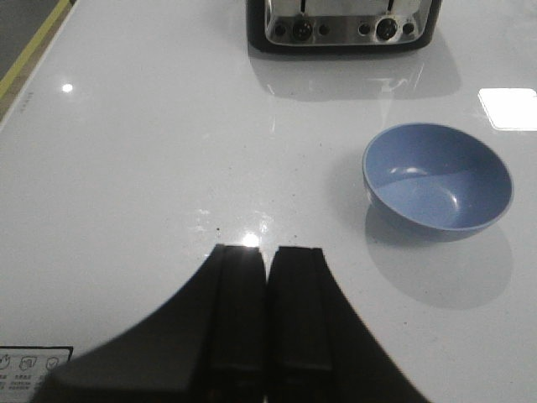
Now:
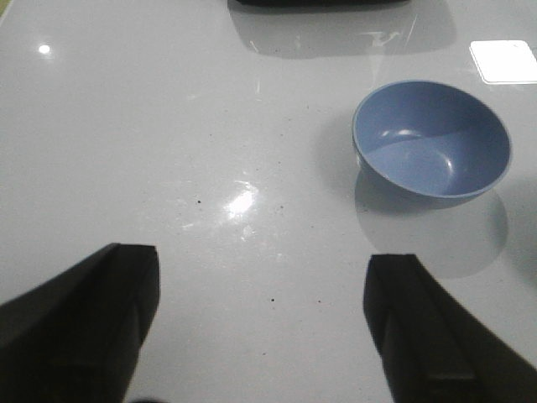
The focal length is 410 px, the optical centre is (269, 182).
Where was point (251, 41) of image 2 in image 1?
[269, 84]
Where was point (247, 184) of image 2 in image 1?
[264, 214]
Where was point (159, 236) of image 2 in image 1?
[179, 260]
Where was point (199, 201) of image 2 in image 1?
[218, 229]
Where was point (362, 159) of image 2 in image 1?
[372, 193]
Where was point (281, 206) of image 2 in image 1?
[295, 236]
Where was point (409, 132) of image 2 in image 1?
[416, 170]
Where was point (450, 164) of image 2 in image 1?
[455, 200]
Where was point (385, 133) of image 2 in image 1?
[393, 170]
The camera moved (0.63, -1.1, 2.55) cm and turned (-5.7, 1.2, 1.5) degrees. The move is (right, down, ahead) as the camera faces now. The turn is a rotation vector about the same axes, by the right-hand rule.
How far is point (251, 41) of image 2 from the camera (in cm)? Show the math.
In image 1: (269, 84)
Lens distortion: small
With the camera's turn undone = (269, 84) rotated by (5.7, -1.2, -1.5) degrees = (257, 40)
Disparity in x = 257 - 251 = 6 px, too small to triangulate
Estimated depth ≈ 52.5 cm
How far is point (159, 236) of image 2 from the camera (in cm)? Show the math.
In image 1: (179, 260)
Lens distortion: small
With the camera's turn undone = (179, 260) rotated by (5.7, -1.2, -1.5) degrees = (173, 221)
Disparity in y = 221 - 236 = -15 px
Pixels from centre = 221 - 182 = 39 px
Depth = (focal length * move down - pixels from centre * move ahead) / disparity = (410 * (-1.1) - 39 * 2.55) / (-15) = (-451 - 99.45) / (-15) = -550.45 / (-15) = 36.7 cm
